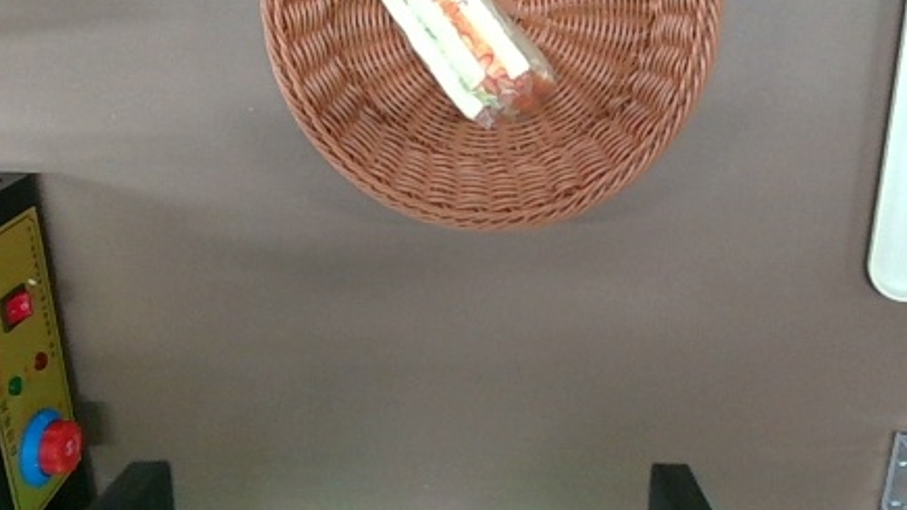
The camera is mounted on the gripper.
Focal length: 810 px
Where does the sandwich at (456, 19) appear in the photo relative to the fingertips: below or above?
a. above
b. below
a. above
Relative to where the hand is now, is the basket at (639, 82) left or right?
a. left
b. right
b. right
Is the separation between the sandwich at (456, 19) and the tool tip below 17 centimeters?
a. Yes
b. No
b. No
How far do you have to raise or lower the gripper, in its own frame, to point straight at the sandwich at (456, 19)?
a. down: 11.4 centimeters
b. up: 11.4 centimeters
b. up: 11.4 centimeters
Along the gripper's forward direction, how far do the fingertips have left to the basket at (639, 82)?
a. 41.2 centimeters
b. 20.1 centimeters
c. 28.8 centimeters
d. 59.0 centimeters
a. 41.2 centimeters
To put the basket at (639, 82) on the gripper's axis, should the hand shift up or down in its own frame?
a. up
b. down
a. up
